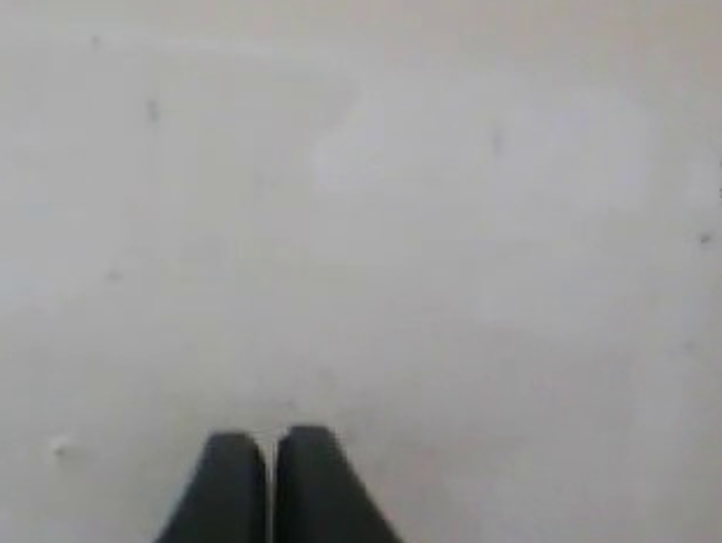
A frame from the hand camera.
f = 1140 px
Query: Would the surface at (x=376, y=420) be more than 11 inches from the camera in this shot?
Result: no
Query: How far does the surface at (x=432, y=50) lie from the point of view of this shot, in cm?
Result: approximately 12.6 centimeters
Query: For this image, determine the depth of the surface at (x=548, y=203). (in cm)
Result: approximately 13.1 centimeters
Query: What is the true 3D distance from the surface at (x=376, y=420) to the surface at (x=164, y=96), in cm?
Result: approximately 4.4 centimeters
